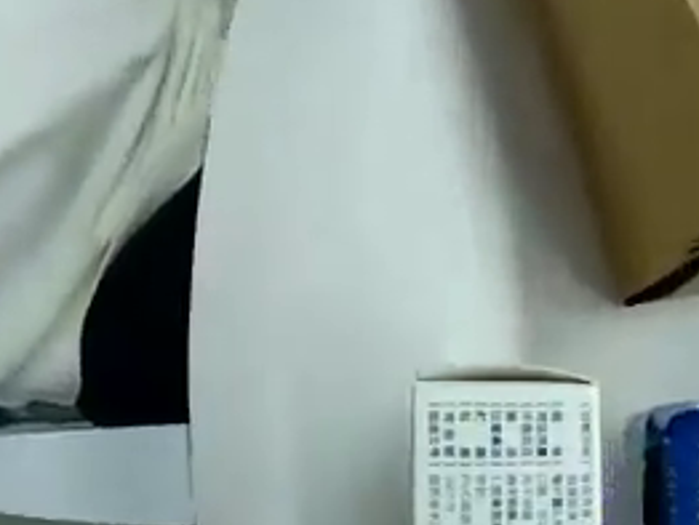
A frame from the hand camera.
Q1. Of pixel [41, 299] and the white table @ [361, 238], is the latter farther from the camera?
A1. no

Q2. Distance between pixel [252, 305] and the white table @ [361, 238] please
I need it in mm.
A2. 42 millimeters

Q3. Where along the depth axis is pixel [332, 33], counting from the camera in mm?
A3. 219 millimeters

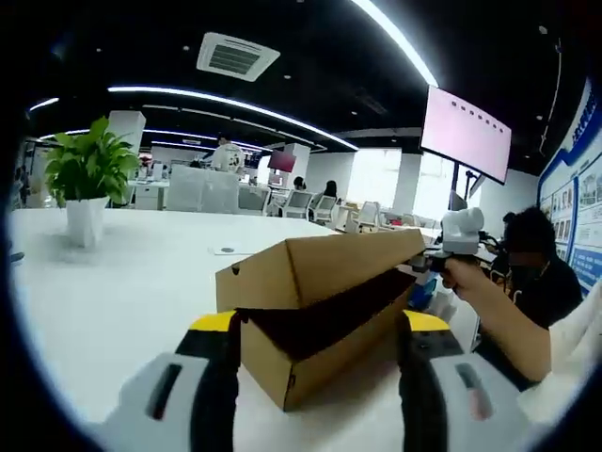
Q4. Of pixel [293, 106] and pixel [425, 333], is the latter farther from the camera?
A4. no

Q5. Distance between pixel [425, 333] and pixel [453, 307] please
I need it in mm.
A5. 475 millimeters

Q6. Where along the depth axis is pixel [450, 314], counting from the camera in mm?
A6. 360 millimeters

